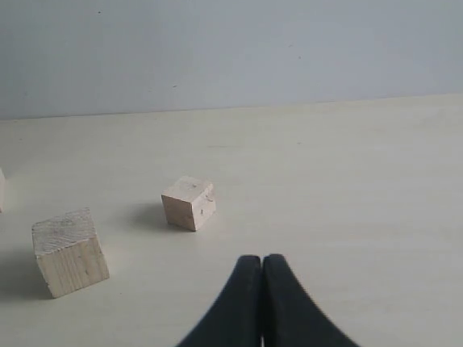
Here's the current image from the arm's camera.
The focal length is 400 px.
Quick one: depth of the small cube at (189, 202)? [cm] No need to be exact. 40 cm
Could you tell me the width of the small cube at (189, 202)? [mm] 55 mm
